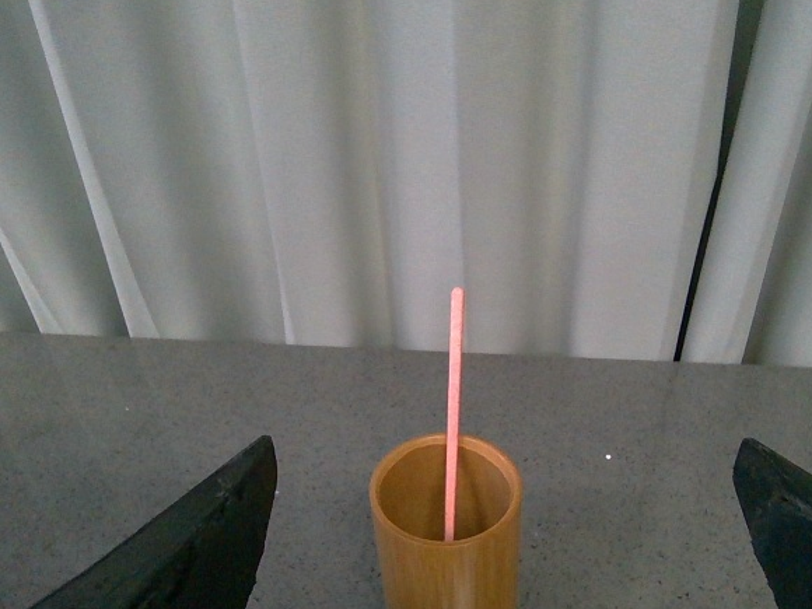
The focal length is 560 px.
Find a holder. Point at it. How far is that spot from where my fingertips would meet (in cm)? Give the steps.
Where the fingertips would meet: pixel (492, 452), depth: about 10.0 cm
Holder: pixel (445, 580), depth: about 27.3 cm
Ahead = object depth - fingertip depth = 27.3 - 10.0 = 17.3 cm
Right of the fingertips: about -0.9 cm
Down from the fingertips: about 10.2 cm
Total distance = sqrt(ahead^2 + right^2 + down^2) = sqrt(17.3^2 + (-0.9)^2 + 10.2^2) = 20.1 cm
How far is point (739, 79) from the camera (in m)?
0.512
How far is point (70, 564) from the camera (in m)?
0.413
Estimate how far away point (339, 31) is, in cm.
50.1
